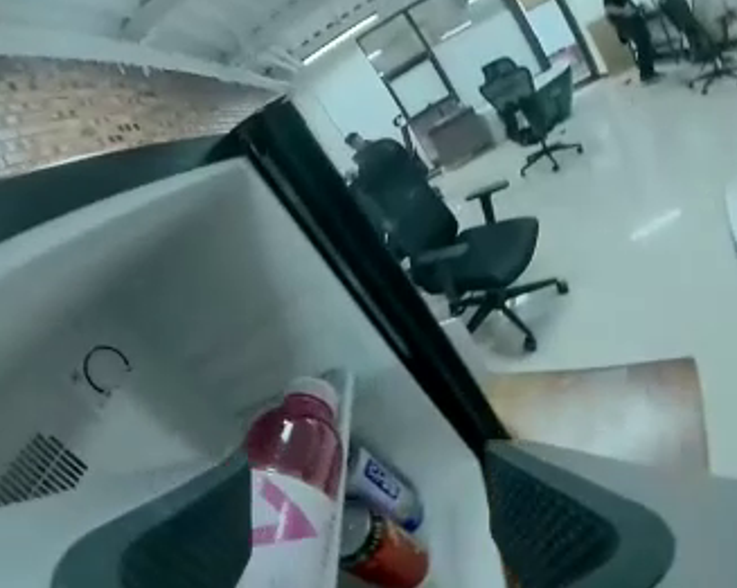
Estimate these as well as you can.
| camera depth of the point at column 210, row 208 | 10.0 in. |
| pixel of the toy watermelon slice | Toy watermelon slice not found. |
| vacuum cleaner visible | No. |
| white label pixel | column 287, row 546 |
| depth at the point at column 210, row 219 | 10.3 in. |
